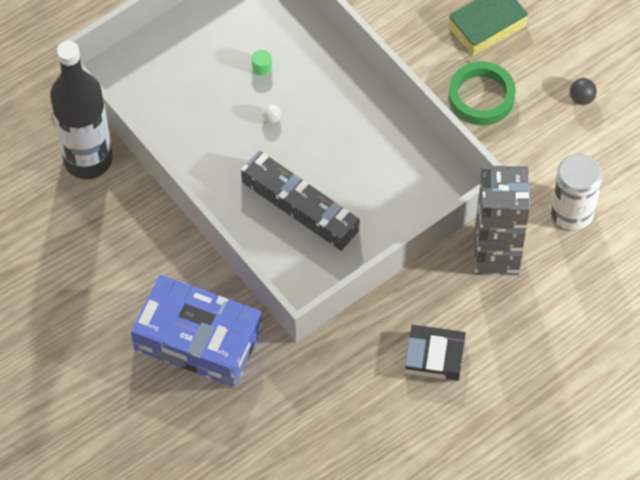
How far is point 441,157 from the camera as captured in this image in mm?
3457

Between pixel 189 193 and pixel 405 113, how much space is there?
380 millimetres

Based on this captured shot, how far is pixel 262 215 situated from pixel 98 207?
0.25m

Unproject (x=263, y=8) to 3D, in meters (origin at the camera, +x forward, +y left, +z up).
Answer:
(3.589, 0.090, 0.368)

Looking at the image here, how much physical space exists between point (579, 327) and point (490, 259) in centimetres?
16.5

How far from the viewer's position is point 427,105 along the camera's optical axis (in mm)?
3448

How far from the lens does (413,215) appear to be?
11.182 ft

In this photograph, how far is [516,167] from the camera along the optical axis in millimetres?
3215

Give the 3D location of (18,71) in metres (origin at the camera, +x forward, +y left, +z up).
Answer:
(3.538, 0.473, 0.264)

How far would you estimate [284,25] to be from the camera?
3.57 m

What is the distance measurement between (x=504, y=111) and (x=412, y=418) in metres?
0.53

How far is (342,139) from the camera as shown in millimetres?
3473

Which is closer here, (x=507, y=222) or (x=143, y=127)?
(x=507, y=222)

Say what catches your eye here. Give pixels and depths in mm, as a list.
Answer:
- ball (271, 113): 3464 mm

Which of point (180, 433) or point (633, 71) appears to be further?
point (633, 71)

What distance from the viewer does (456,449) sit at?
10.592 feet

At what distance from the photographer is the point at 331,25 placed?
140.69 inches
